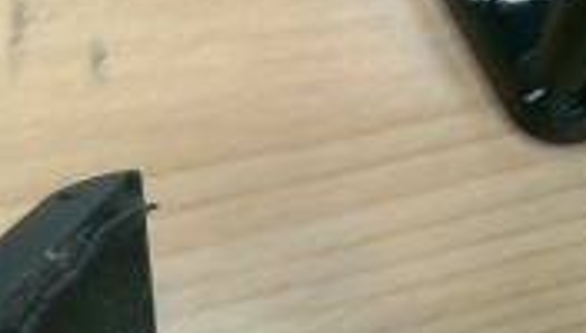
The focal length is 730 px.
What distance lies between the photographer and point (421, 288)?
160 millimetres

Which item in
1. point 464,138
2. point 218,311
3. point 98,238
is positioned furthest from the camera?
point 464,138

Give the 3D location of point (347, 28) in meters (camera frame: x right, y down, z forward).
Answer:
(0.016, -0.040, 0.209)

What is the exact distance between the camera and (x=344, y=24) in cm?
21.0

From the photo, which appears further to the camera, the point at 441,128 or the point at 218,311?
the point at 441,128

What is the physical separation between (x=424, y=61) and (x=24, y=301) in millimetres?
151

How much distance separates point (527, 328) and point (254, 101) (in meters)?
0.088

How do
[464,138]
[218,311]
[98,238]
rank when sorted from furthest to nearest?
[464,138]
[218,311]
[98,238]

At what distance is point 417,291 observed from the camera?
159 mm

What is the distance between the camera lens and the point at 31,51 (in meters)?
0.199

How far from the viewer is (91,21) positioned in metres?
0.207

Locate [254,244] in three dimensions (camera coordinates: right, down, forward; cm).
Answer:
(-0.8, 1.8, 16.6)

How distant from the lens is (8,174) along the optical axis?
175 mm

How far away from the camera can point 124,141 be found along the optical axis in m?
0.182

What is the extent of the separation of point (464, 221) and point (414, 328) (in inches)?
1.22

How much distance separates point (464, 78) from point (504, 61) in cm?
1.4

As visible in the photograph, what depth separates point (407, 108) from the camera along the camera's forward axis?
19.1 cm

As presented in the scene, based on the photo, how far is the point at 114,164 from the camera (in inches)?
7.01

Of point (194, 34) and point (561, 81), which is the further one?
point (194, 34)

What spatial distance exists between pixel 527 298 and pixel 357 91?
0.231 ft

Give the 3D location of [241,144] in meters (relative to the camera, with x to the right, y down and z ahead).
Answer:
(-0.012, -0.005, 0.182)

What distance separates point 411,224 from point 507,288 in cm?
2.6

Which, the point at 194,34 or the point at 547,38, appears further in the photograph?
the point at 194,34
